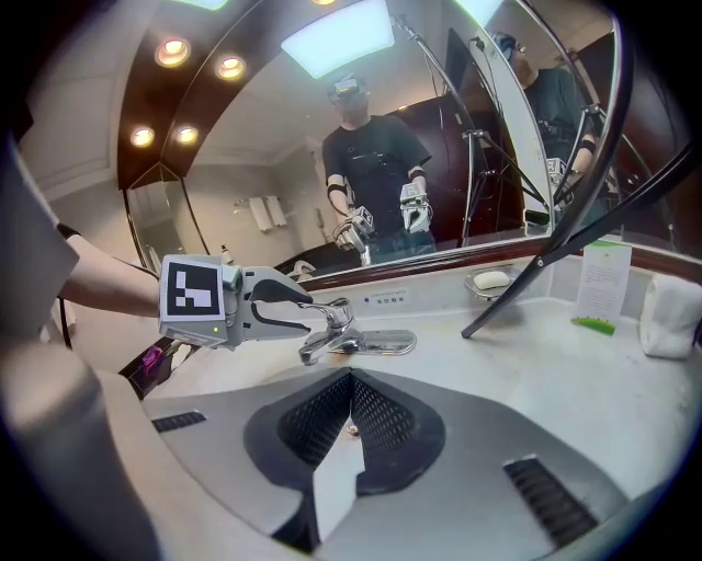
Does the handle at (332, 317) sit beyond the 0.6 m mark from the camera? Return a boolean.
false
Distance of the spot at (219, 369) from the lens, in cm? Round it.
40 cm
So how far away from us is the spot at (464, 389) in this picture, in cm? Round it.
18 cm
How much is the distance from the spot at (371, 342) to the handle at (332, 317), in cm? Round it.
10 cm
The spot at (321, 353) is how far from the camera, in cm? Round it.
25 cm
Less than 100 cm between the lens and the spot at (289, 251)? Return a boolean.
false
